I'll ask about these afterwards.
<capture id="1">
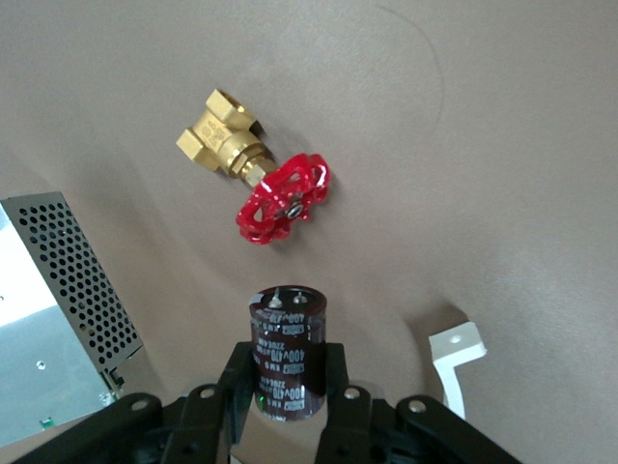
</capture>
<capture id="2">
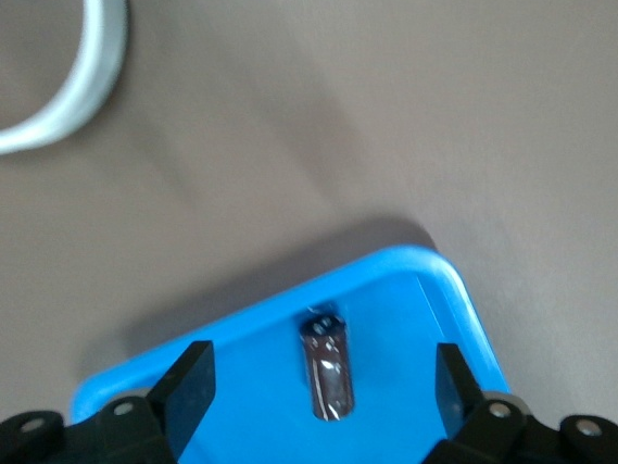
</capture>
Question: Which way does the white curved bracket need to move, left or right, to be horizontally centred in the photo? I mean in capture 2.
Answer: right

